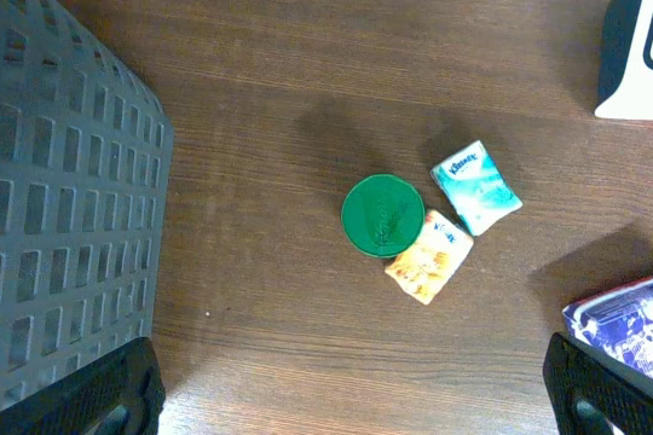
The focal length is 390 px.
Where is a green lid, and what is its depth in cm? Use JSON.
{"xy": [383, 212], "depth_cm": 30.9}
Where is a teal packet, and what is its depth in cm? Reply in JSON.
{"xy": [467, 177], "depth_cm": 36.1}
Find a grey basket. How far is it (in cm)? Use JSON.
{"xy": [69, 132], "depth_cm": 24.0}
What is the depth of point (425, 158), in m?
0.393
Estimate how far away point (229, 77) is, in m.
0.401
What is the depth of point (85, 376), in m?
0.072
